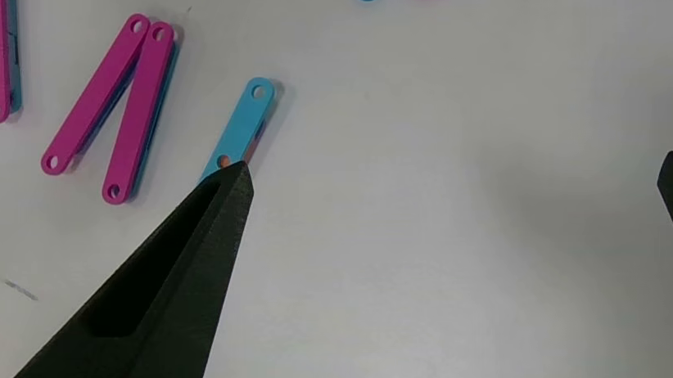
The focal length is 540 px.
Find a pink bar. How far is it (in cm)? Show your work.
Location: (136, 124)
Endpoints: (114, 203), (164, 23)
Size in the image = √((164 − 114)² + (203 − 23)²) = 187 px
Real size ≈ 12.9 cm
Depth = focal length × real size ÷ size in the image = 540 × 12.9 ÷ 187 = 37.3 cm
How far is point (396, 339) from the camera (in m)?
0.31
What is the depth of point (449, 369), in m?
0.30
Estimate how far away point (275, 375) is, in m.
0.32
